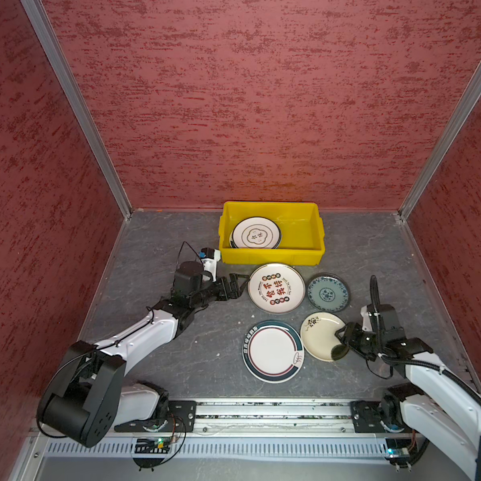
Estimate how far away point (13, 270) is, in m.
0.680
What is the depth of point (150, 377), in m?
0.822
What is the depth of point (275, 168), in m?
1.112
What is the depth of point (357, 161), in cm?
109.1
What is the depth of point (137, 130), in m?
0.994
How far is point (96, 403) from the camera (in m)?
0.417
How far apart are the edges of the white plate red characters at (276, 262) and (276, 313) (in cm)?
18.5
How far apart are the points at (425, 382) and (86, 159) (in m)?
1.136
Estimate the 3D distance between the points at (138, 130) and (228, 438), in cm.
97.1
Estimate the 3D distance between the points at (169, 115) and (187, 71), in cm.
15.8
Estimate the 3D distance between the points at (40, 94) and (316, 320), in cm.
101.8
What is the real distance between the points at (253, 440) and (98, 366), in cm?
47.2
